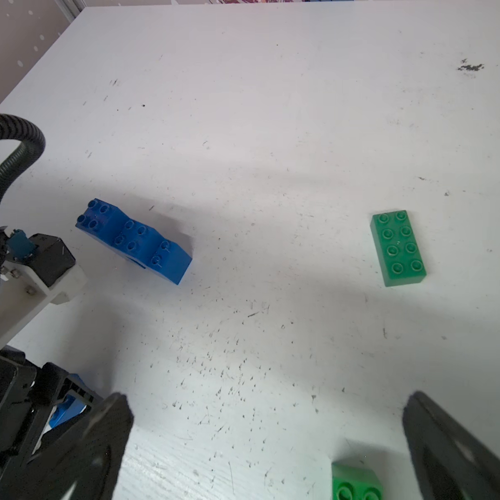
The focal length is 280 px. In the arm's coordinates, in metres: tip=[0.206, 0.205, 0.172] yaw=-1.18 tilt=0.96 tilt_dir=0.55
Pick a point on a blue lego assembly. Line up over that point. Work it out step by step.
Blue lego assembly: at (131, 238)
Where the gripper would land: (309, 405)
Offset right in the picture ≈ -0.157 m
Offset up in the picture ≈ 0.129 m
Picture right, in the arm's axes = (cos(yaw), sin(yaw)) = (cos(-1.18), sin(-1.18)) = (0.381, -0.925)
Picture up, in the arm's axes = (-sin(yaw), cos(yaw)) = (0.925, 0.381)
Move = offset right × picture right + offset up × picture up = -0.157 × (0.381, -0.925) + 0.129 × (0.925, 0.381) = (0.060, 0.194) m
Target = tip + move = (0.206, 0.205) + (0.060, 0.194) = (0.266, 0.399) m
Distance to move = √(0.060² + 0.194²) = 0.203 m
Lined up before the move (within 0.02 m)? 0.203 ≥ 0.02, so no
